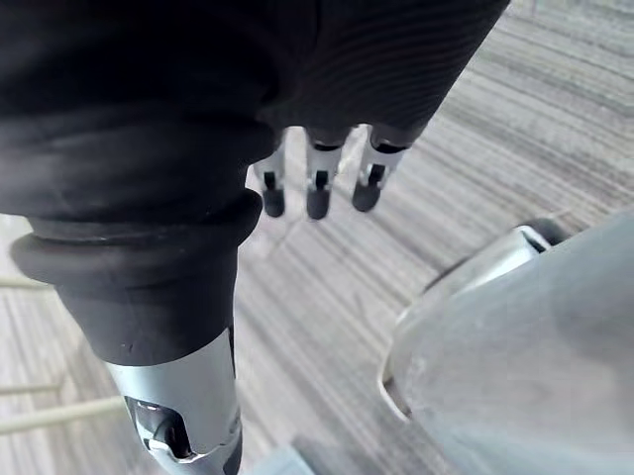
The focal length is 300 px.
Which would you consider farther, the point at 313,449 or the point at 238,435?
the point at 313,449

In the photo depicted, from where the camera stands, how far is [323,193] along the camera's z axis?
0.185m

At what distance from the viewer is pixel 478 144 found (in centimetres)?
43.3

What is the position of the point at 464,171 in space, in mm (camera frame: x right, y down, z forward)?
(228, -115, 437)

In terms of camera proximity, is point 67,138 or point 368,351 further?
point 368,351

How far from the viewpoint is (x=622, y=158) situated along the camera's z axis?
350mm

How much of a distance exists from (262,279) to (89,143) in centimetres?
56.2

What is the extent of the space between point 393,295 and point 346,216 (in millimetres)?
157

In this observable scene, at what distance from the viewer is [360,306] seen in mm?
484

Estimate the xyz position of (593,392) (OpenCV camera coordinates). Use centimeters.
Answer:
(13.8, 6.9, 14.1)

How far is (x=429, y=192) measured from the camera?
1.499ft

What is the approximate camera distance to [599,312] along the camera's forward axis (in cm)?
14.5

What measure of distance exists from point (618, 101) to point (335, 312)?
471 mm

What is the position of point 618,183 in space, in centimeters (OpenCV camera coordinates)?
(37.1, -7.9, 34.9)

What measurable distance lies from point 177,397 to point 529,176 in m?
0.478

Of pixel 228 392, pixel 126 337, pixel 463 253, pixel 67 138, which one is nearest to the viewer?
pixel 67 138

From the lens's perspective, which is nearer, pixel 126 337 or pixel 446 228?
pixel 126 337

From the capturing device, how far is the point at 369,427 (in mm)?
447

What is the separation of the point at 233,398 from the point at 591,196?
0.470 m

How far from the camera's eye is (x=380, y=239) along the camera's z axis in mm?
483

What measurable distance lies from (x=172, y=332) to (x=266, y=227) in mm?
551

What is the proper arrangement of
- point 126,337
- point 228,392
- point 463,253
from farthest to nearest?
point 463,253 → point 228,392 → point 126,337

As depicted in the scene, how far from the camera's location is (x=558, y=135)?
1.270ft
